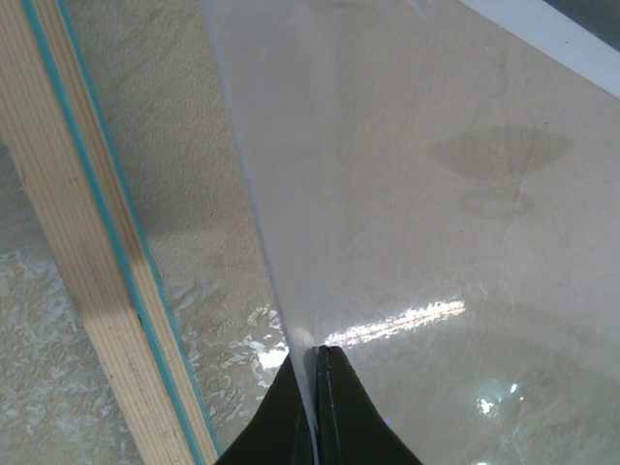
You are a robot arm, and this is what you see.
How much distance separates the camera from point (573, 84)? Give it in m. 0.161 meters
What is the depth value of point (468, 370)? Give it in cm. 18.2 centimeters
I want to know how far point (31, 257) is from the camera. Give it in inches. 4.4 inches
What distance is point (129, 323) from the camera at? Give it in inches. 4.2 inches
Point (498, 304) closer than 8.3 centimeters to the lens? no
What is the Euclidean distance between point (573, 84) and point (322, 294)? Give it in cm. 14.0 centimeters
